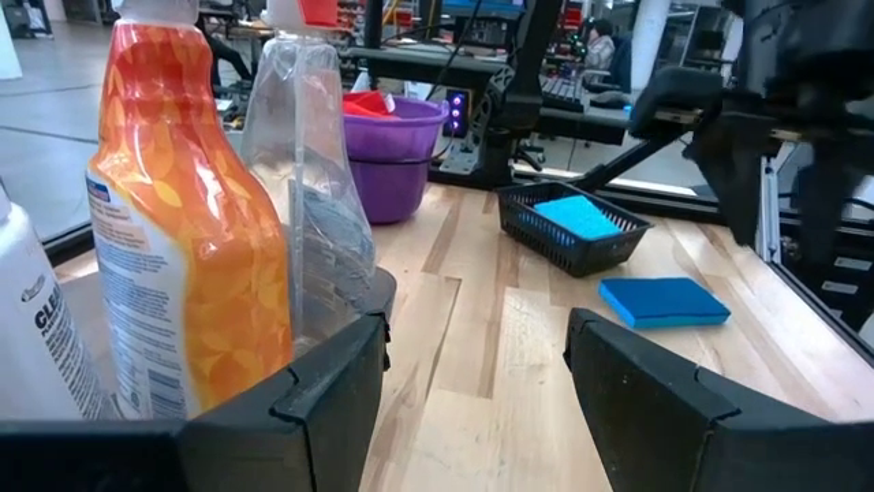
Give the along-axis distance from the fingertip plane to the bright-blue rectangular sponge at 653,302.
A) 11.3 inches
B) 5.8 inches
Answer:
A
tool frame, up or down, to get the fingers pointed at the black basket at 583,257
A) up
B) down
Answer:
B
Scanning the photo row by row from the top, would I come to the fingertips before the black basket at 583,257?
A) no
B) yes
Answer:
A
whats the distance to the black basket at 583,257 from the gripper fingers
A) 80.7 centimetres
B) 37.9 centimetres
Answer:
B
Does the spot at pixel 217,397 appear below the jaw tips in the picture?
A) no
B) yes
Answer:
B
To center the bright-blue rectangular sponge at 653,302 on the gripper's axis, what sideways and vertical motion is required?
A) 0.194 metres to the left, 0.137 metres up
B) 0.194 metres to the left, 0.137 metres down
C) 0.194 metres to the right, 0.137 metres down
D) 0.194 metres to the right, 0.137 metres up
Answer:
C
